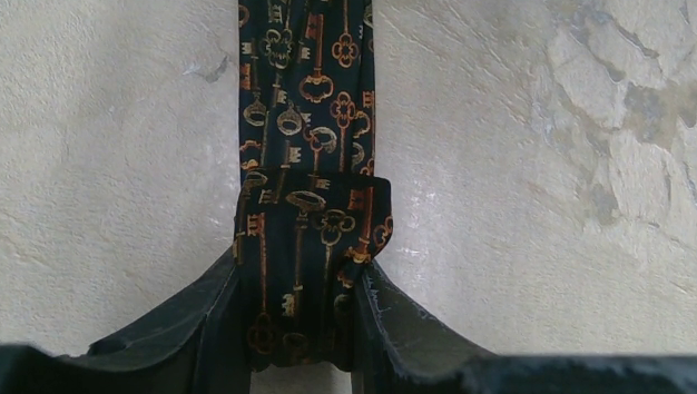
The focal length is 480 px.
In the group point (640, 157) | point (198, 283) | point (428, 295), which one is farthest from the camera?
point (640, 157)

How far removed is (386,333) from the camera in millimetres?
81

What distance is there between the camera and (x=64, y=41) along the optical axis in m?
0.147

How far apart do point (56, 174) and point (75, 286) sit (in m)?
0.035

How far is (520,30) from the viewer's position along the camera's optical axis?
190 millimetres

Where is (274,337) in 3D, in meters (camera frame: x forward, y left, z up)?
(0.113, 0.017, -0.033)

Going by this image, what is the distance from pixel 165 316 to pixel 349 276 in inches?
1.66

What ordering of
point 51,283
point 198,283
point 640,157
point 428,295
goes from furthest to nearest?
point 640,157 > point 428,295 > point 51,283 > point 198,283

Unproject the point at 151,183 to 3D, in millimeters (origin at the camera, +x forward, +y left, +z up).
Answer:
(149, 62, 4)

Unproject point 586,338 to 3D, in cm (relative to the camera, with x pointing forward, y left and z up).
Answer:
(17.9, -8.6, -5.1)

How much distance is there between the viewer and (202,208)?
152 millimetres

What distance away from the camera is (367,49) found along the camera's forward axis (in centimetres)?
16.8

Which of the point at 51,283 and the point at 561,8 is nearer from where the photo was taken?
the point at 51,283

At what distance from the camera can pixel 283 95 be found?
153 millimetres

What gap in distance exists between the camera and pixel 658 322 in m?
0.187

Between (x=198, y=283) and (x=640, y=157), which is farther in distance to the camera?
(x=640, y=157)

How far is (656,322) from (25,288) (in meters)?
0.217

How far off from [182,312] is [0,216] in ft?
0.286

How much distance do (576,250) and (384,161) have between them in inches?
3.15

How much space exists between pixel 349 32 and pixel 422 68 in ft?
0.107

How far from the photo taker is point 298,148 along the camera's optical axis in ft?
0.501

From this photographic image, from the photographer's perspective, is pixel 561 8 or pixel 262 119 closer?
pixel 262 119

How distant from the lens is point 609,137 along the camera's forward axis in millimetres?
193
